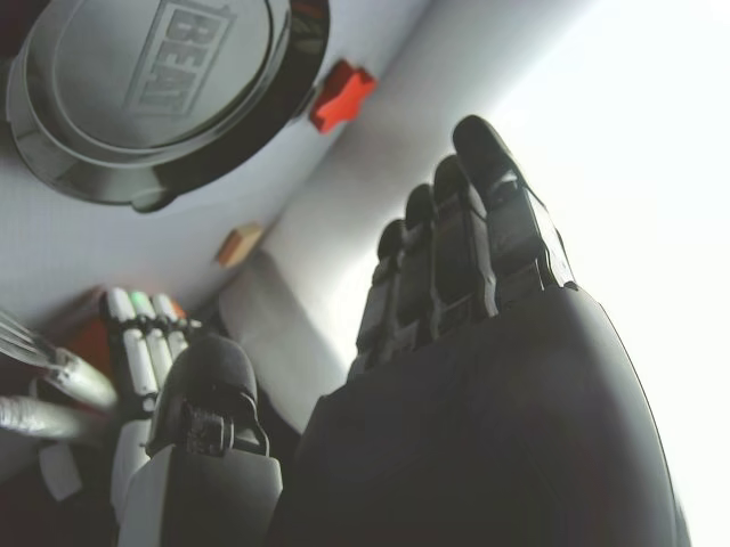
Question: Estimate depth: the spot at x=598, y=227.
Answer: 35.0 cm

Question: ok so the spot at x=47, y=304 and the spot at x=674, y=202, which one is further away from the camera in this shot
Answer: the spot at x=674, y=202

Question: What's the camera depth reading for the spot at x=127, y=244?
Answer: 27.6 cm

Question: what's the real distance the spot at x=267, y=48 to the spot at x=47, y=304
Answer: 23.7 cm

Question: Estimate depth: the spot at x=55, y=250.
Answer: 22.7 cm

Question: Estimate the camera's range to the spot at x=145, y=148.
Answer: 20.3 cm

